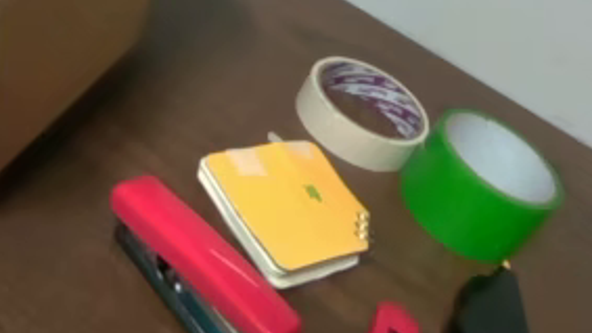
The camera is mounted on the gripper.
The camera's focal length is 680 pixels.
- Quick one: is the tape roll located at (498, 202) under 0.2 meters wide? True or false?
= True
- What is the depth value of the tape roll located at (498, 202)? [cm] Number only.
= 38.4
